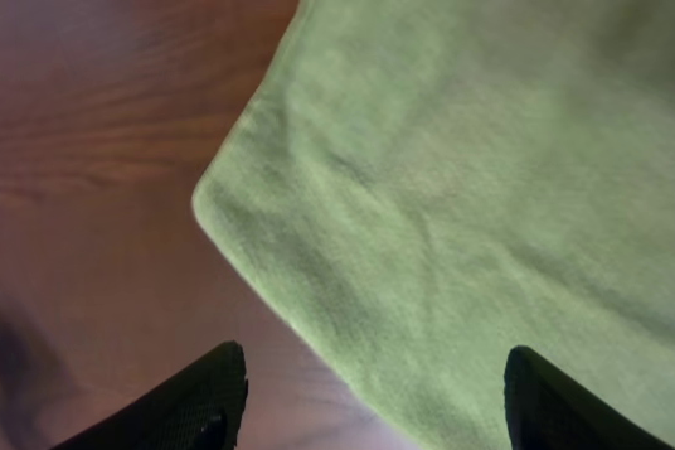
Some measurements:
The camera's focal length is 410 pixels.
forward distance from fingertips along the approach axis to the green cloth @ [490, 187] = 129 millimetres.
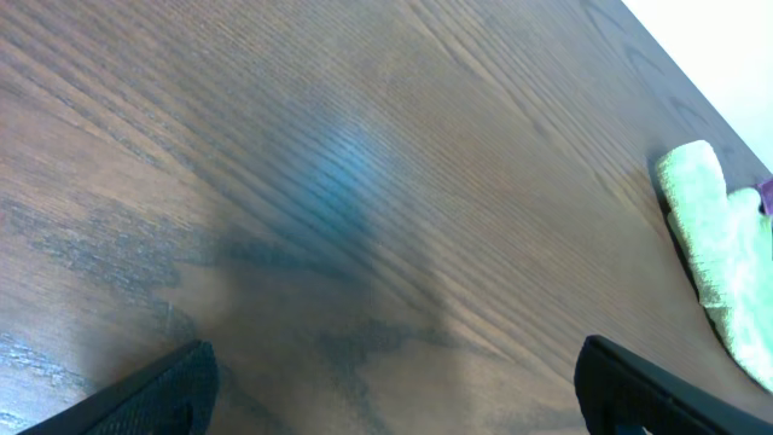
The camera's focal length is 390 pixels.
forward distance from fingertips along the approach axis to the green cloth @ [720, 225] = 253 millimetres.
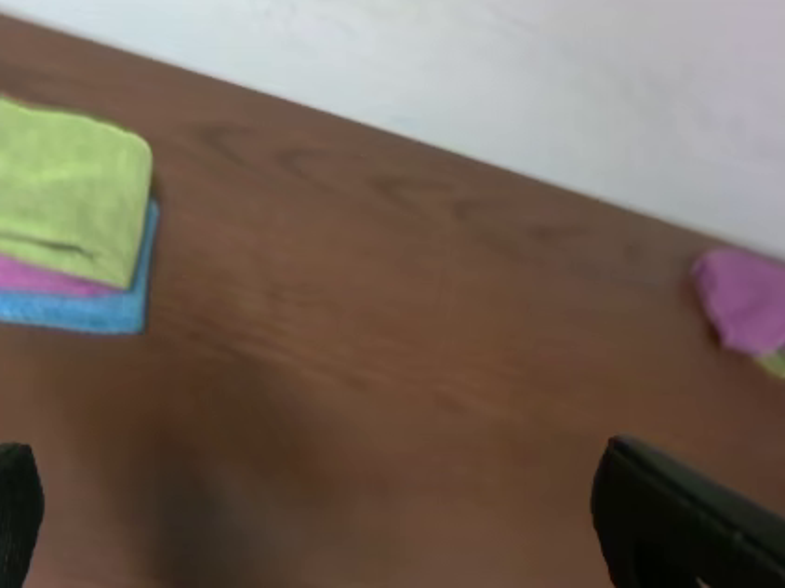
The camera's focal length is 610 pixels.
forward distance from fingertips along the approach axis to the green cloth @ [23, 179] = 297 millimetres.
